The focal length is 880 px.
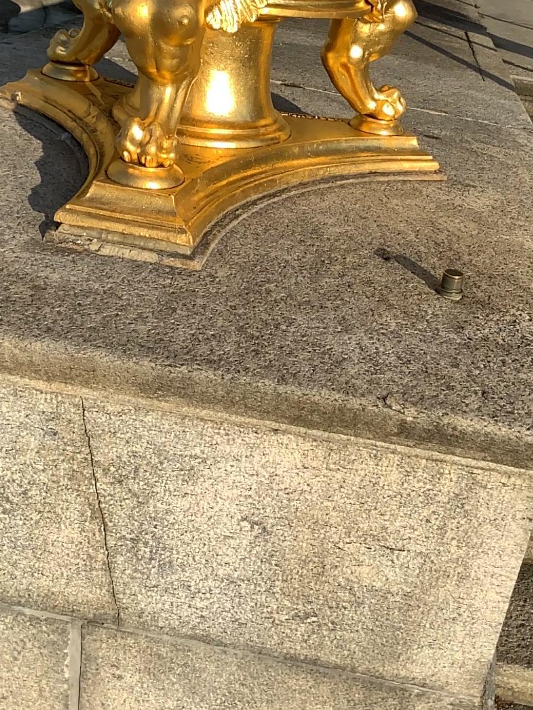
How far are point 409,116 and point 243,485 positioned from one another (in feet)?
4.04

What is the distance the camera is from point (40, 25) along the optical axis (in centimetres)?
234

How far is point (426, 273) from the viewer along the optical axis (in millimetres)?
1264

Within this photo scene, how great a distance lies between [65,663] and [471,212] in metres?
1.00

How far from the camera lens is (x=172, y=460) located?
3.96 feet

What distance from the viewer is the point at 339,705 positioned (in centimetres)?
137

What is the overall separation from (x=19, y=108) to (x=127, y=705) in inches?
42.7

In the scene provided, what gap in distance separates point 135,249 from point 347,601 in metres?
0.58

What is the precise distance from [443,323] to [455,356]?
0.27 ft

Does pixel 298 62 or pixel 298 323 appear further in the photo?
pixel 298 62

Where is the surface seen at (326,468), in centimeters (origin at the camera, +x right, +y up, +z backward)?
(8, -15, -118)

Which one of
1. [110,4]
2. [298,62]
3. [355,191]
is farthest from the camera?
[298,62]

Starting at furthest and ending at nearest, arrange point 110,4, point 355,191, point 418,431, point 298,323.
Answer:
point 355,191, point 110,4, point 298,323, point 418,431

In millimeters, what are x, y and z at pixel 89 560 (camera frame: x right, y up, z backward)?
(-253, -295, -1309)

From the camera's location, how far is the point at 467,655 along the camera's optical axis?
1.29 m

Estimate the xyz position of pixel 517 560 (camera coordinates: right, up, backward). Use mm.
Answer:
(341, -278, -1202)

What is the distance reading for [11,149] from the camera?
4.92 ft

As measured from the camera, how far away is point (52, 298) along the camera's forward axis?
1.09 meters

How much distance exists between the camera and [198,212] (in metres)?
1.27

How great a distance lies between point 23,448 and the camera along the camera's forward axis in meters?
1.24

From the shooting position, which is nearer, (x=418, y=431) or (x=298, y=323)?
(x=418, y=431)

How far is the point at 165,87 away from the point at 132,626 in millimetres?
795
